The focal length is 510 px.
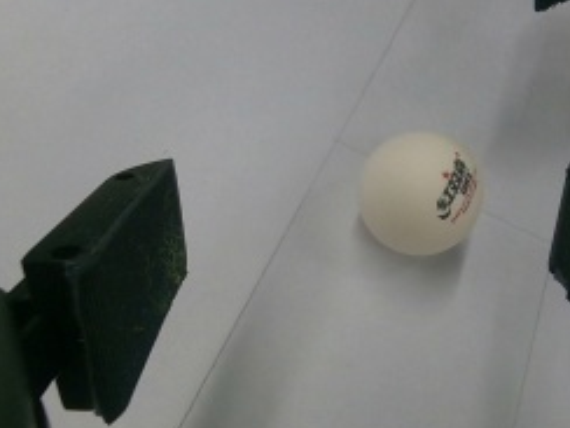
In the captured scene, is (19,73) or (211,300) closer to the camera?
(211,300)

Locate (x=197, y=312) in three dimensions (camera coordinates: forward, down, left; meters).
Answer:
(0.157, 0.030, 0.026)

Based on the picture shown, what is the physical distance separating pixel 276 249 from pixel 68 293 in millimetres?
101

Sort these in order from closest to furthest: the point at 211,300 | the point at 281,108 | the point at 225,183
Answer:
the point at 211,300 → the point at 225,183 → the point at 281,108

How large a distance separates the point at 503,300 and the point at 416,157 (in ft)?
0.211

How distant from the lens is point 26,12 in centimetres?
21.0

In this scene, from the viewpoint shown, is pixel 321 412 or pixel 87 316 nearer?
pixel 87 316

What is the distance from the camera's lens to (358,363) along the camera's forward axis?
154 mm

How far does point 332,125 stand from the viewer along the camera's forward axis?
0.201 m

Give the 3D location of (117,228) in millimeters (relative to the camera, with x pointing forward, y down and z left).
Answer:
(83, 2, 26)

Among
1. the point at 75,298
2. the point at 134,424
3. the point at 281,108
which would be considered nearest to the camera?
the point at 75,298

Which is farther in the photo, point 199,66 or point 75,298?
point 199,66

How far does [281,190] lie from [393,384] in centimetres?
7.6

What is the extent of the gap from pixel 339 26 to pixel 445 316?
0.454ft

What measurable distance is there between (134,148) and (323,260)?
0.253ft

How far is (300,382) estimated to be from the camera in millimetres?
150

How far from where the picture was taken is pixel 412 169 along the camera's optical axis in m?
0.147

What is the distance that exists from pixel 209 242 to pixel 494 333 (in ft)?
0.329

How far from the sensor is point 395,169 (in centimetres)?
15.0

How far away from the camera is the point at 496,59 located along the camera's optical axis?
23.2 cm

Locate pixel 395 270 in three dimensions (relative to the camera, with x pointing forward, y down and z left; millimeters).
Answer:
(172, 19, -39)

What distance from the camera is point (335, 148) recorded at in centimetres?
19.5

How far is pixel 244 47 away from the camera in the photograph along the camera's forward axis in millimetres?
216
